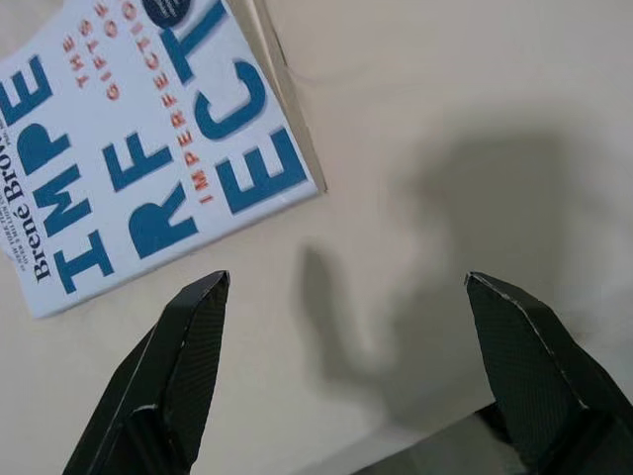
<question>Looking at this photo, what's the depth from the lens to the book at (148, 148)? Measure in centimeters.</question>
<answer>18.3</answer>
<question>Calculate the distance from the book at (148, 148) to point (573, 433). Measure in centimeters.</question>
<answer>18.2</answer>
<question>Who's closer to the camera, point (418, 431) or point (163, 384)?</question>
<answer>point (163, 384)</answer>
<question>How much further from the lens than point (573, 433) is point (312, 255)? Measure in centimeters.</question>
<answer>9.8</answer>
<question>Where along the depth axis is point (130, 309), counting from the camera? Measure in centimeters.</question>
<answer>19.0</answer>
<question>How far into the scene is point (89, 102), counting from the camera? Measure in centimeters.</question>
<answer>19.7</answer>
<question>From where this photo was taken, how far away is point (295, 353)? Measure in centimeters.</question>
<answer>16.7</answer>
